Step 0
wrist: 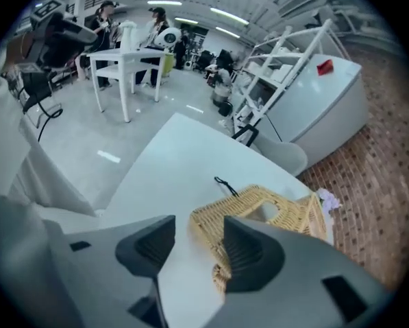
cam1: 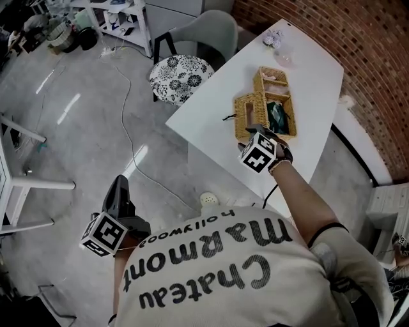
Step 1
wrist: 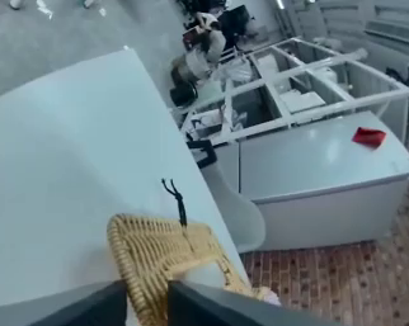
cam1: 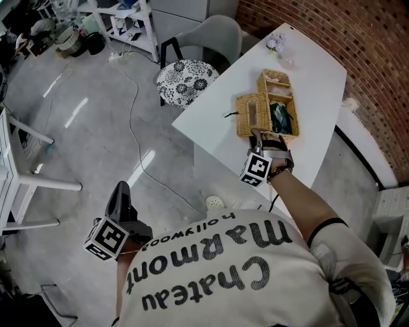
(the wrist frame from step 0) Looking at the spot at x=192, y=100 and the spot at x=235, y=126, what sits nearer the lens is the spot at x=235, y=126.
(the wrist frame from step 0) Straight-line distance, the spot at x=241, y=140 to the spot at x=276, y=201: 1334 mm.
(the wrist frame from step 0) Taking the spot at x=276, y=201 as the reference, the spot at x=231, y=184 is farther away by 51 mm.
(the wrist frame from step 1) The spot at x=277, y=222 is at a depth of 1020 mm.
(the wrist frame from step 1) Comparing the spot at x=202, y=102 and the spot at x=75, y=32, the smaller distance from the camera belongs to the spot at x=75, y=32.
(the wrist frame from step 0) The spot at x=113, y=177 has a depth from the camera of 757 mm.
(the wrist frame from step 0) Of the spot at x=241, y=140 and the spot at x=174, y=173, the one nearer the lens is the spot at x=174, y=173.
